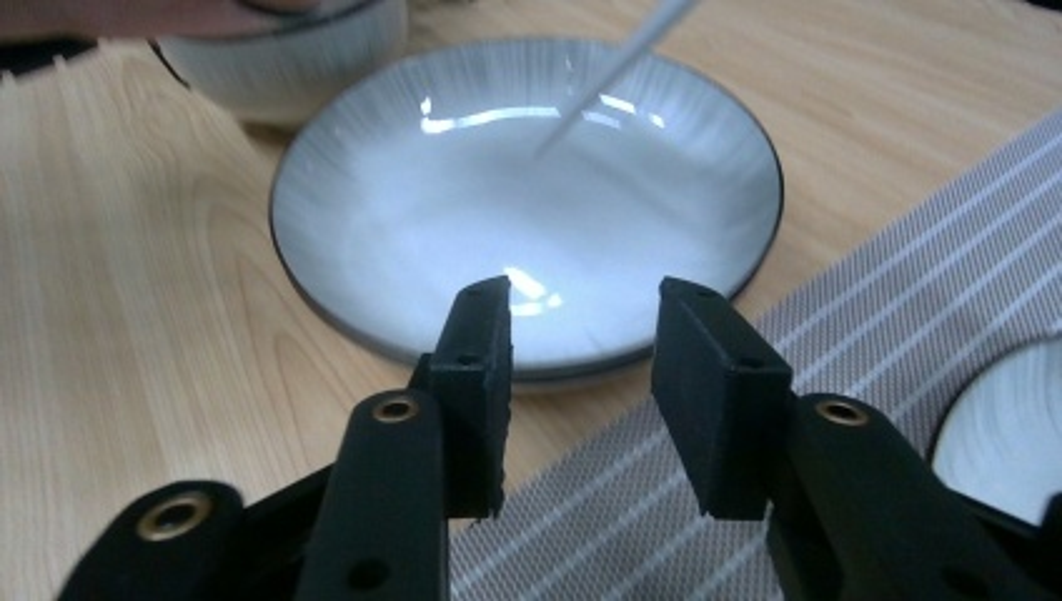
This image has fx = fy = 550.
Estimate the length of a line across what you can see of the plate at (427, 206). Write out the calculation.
Actual size ≈ 16.9 cm
Edge pixels: (271, 210), (780, 210)
Apparent size = 780 − 271 = 509 px
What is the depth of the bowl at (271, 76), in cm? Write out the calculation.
Actual size ≈ 9.3 cm
Edge pixels: (198, 90), (403, 44)
Apparent size = √((403 − 198)² + (90 − 44)²) = 210 px
Distance = focal length × actual size ÷ apparent size = 550 × 9.3 ÷ 210 = 24.4 cm
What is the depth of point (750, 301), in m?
0.200
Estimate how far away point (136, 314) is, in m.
0.208
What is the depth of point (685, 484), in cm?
15.8
